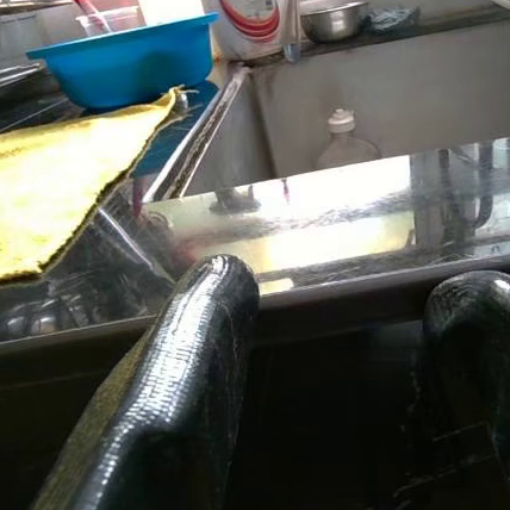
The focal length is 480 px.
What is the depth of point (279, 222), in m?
0.150
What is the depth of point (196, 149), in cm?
26.9
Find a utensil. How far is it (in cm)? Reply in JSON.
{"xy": [334, 24], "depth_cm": 54.5}
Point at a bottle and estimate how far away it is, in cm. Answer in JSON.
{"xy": [347, 149], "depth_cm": 54.9}
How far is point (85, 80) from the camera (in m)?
0.394
